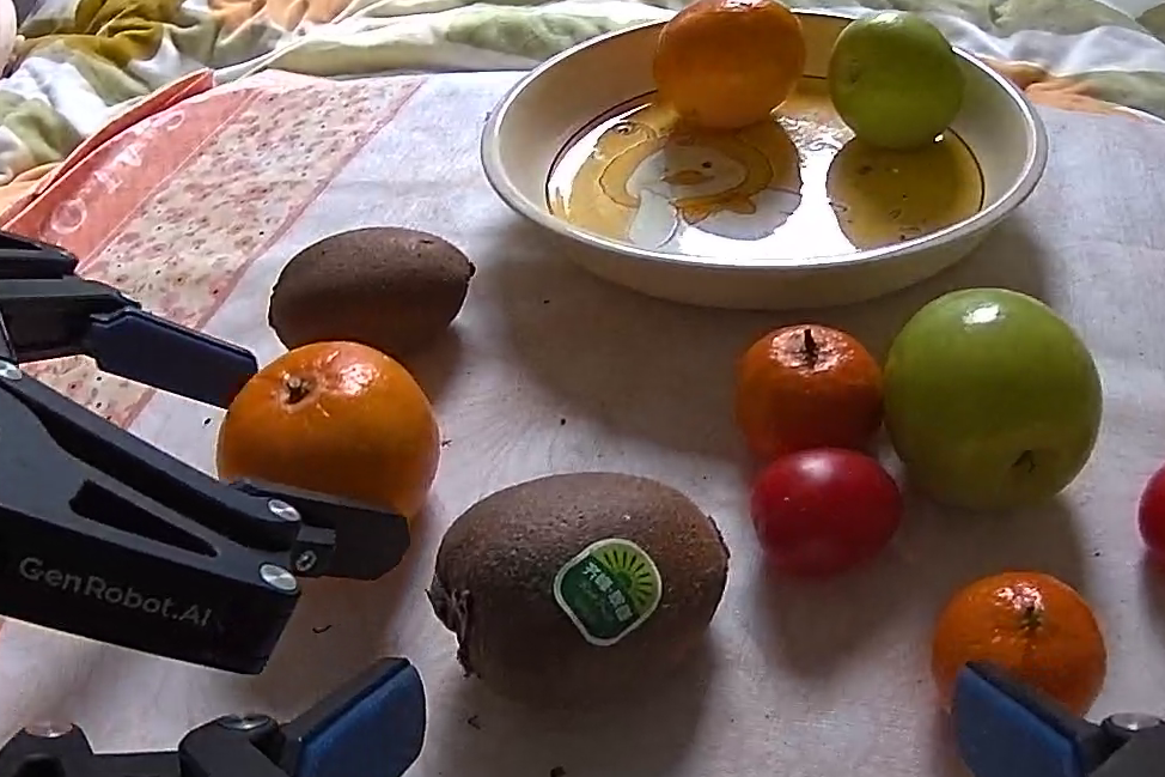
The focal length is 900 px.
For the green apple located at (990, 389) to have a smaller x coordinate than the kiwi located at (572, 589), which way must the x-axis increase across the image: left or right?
Left
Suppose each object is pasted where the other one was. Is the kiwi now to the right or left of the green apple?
Right
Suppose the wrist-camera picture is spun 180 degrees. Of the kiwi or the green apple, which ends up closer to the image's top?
The kiwi
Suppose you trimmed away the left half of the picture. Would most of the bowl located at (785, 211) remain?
Yes
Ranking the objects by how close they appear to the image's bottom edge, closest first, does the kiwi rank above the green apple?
Yes
